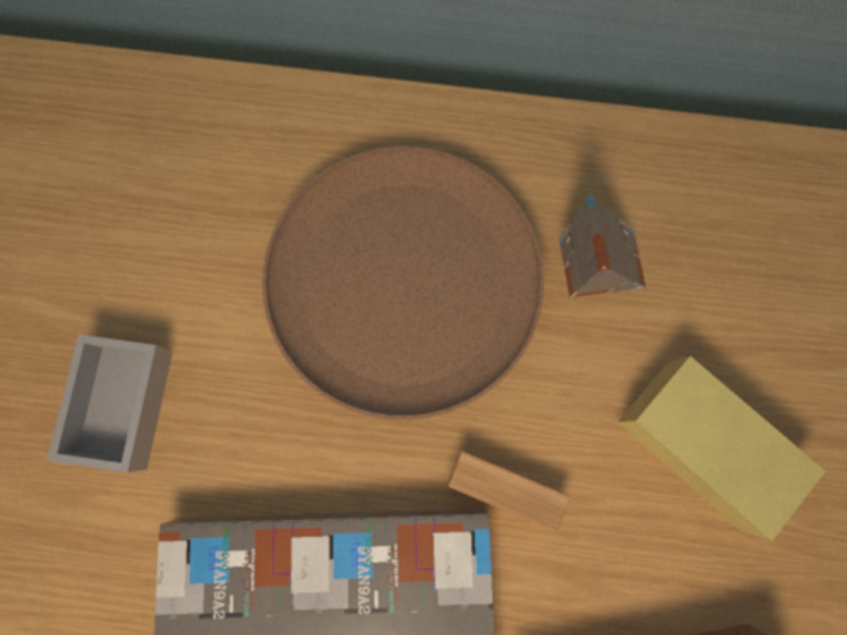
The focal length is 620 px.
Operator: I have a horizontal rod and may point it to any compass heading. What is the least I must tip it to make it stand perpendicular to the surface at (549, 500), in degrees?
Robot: 90
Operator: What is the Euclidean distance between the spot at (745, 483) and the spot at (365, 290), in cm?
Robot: 27
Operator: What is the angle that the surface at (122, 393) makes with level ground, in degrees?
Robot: 0
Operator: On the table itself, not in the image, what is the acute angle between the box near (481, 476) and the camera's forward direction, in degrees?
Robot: 70
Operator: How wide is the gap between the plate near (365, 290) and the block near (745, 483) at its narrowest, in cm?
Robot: 8
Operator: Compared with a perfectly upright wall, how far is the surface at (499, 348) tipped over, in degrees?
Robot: 67
